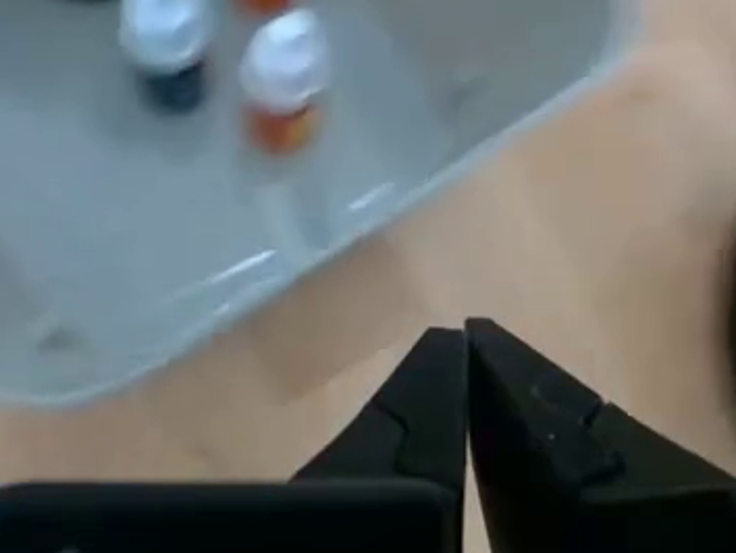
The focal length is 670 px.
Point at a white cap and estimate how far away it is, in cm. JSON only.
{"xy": [285, 59], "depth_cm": 15.9}
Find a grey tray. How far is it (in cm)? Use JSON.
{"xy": [100, 225], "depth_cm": 17.1}
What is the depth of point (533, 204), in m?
0.206
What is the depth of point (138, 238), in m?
0.172
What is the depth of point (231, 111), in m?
0.187
